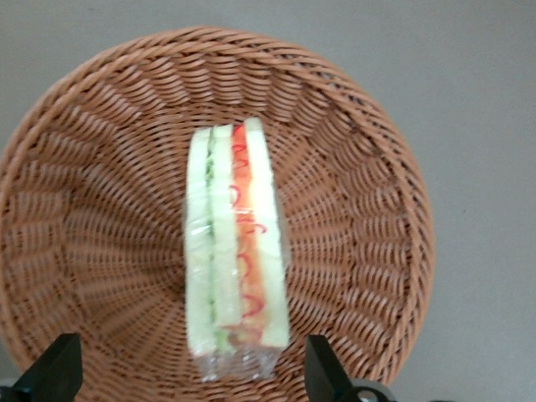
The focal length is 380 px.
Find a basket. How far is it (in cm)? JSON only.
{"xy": [55, 223], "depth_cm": 28.1}
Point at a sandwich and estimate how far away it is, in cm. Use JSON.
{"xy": [234, 248], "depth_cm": 19.2}
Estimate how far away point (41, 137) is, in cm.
24.1
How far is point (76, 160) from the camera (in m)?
0.271
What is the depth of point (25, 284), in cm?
26.6
